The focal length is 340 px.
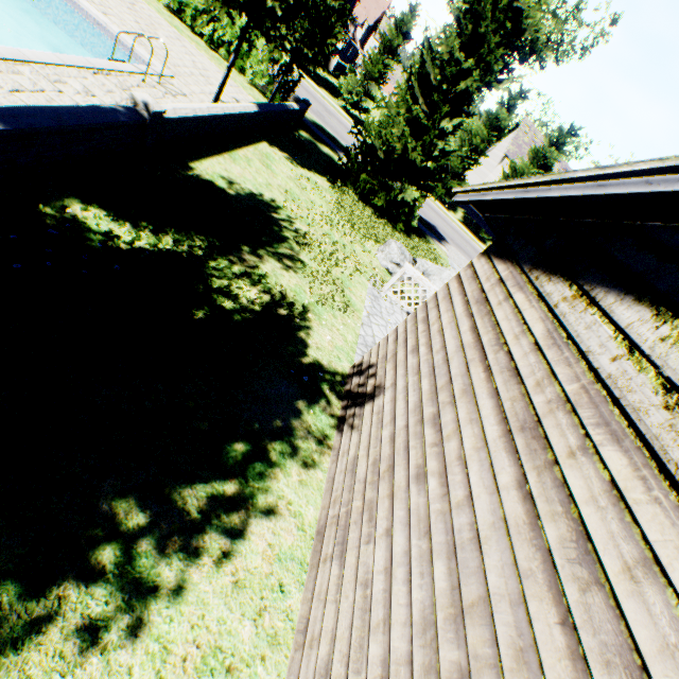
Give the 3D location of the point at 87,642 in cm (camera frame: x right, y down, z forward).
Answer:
(-190, 228, 255)

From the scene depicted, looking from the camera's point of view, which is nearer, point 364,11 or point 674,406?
point 674,406

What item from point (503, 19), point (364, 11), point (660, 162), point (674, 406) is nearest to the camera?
point (674, 406)

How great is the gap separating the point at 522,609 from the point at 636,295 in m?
2.33

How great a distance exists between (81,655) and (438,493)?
9.78 ft

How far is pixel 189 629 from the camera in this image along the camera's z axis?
9.70 feet

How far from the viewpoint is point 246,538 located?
146 inches

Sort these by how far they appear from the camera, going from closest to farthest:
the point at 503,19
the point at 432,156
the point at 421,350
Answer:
1. the point at 421,350
2. the point at 503,19
3. the point at 432,156

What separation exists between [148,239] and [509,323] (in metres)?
5.49

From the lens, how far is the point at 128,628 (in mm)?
2732

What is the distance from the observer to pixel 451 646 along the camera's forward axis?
216 cm

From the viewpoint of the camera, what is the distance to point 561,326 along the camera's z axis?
2.99 m

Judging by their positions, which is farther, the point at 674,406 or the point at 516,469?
the point at 516,469

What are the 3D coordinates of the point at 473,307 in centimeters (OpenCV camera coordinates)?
(173, -42, 437)

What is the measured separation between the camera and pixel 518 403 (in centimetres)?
288

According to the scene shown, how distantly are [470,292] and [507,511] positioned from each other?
9.86 ft

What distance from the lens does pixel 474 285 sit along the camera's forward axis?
184 inches

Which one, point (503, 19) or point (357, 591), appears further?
point (503, 19)

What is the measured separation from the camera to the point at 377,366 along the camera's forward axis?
5734mm

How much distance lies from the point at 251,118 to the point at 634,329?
1233 cm

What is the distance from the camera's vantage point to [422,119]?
45.1 ft

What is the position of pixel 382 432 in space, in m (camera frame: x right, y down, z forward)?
(0.55, 1.19, 4.36)

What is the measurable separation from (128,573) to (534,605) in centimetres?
314
